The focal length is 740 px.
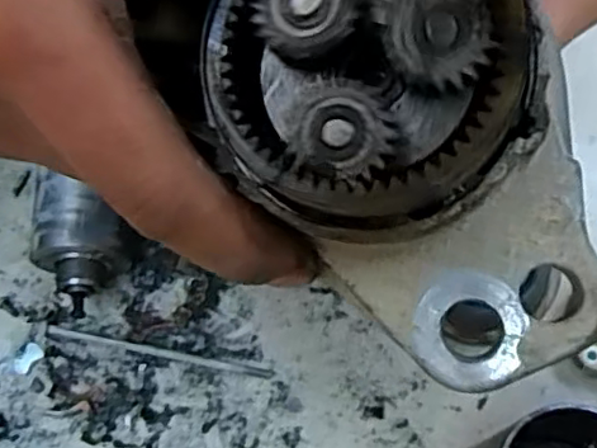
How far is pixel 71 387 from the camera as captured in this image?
1.269 feet

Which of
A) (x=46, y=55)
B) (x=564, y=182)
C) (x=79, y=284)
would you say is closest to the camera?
(x=46, y=55)

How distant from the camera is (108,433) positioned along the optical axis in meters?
0.379

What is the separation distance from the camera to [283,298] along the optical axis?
412 mm

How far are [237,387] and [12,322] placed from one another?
12.8 cm

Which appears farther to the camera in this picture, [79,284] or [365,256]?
[79,284]

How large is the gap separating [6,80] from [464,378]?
107 millimetres

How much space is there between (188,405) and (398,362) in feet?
0.378

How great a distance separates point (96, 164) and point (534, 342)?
0.095 m

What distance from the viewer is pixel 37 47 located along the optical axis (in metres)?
0.126

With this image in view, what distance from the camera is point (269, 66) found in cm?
15.3

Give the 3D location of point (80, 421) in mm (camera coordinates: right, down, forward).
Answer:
(-114, 103, 380)

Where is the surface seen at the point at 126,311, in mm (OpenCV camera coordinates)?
(-95, 48, 405)

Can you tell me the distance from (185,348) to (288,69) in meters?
0.271

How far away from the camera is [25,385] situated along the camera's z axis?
1.266 feet

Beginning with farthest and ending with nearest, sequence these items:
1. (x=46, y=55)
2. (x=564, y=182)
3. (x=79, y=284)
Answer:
1. (x=79, y=284)
2. (x=564, y=182)
3. (x=46, y=55)

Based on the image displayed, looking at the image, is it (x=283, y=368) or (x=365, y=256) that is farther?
(x=283, y=368)

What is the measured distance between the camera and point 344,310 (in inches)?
16.18

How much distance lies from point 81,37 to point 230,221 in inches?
1.66

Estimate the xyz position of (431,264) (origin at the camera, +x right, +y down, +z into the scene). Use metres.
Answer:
(0.029, 0.009, 0.161)

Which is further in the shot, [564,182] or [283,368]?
[283,368]

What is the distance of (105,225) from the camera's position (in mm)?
373

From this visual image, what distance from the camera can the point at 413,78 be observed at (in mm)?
139
